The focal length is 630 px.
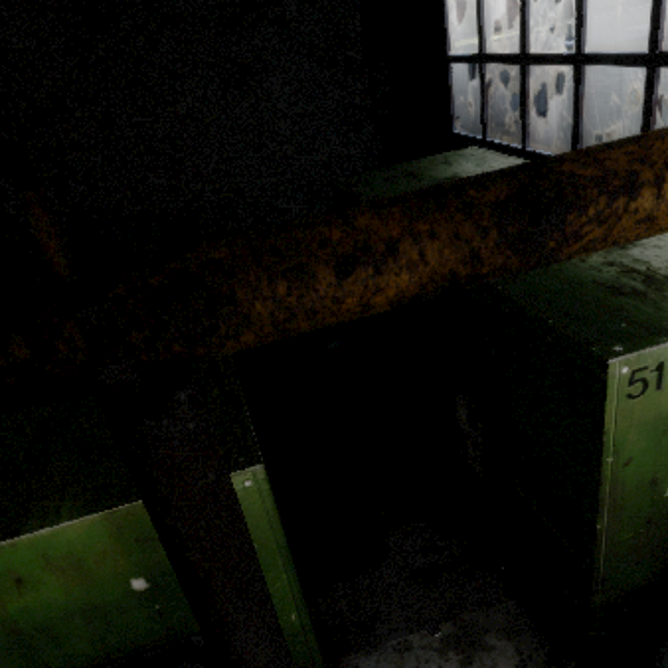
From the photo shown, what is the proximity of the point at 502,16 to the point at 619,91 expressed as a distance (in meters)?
71.8

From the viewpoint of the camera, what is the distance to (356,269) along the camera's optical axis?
73cm

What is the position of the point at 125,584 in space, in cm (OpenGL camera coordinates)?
(-109, -131, -312)

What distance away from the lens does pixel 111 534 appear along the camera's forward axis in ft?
9.84

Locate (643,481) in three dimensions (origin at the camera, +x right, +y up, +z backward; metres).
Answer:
(1.92, -0.94, -3.82)

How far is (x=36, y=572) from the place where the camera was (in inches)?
117

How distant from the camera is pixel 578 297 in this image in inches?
165

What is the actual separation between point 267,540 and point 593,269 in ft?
9.69

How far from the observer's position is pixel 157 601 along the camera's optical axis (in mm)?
3209

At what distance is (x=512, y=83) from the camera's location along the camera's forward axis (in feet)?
56.1

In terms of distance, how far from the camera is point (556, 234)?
0.78m

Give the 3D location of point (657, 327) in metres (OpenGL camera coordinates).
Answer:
(1.83, 0.01, -3.64)

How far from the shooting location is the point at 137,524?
3.02m

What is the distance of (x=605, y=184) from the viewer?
2.58 ft
